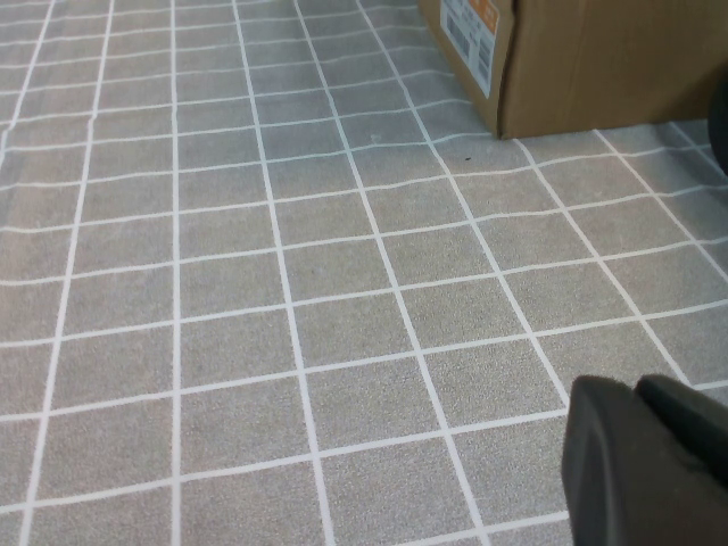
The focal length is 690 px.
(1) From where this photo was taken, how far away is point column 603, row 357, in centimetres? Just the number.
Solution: 28.5
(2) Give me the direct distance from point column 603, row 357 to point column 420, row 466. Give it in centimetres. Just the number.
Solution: 9.3
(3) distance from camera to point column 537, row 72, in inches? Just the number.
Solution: 14.7
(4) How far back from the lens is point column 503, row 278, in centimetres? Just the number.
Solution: 32.2
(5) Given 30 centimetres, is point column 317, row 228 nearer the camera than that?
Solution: no
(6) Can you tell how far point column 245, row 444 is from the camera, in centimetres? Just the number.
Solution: 25.9
